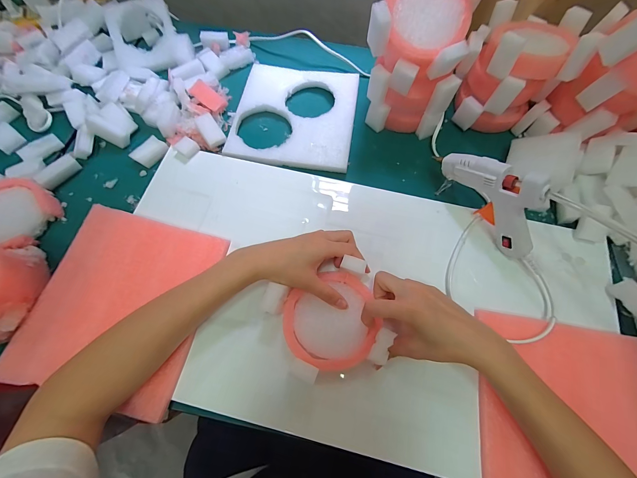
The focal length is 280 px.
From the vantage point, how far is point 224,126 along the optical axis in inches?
17.05

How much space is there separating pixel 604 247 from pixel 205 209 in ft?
1.650

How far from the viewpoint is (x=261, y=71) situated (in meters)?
0.453

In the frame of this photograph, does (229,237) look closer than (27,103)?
Yes

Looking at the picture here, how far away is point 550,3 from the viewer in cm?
43.5

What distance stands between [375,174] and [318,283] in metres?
0.196

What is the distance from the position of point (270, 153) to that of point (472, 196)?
28.4 centimetres

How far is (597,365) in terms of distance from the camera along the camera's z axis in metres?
0.290

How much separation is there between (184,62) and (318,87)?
0.712 feet

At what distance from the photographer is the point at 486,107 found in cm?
39.0

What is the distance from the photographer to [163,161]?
40.2cm

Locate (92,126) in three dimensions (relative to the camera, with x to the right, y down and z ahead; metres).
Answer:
(-0.319, -0.160, 0.403)

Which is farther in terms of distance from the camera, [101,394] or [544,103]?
[544,103]

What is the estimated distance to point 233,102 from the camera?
45.1cm

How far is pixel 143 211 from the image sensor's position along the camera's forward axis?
375 millimetres

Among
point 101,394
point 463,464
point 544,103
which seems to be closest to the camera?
point 101,394

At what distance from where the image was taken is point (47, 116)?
16.61 inches

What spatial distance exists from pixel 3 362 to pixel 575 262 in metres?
0.634

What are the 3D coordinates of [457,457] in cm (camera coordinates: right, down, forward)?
(13.8, 21.5, 28.1)

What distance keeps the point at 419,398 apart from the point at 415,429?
2.9cm

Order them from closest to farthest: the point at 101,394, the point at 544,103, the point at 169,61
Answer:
the point at 101,394
the point at 544,103
the point at 169,61

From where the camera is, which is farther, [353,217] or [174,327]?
[353,217]

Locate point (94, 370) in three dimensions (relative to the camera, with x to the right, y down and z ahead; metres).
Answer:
(-0.189, 0.110, 0.242)
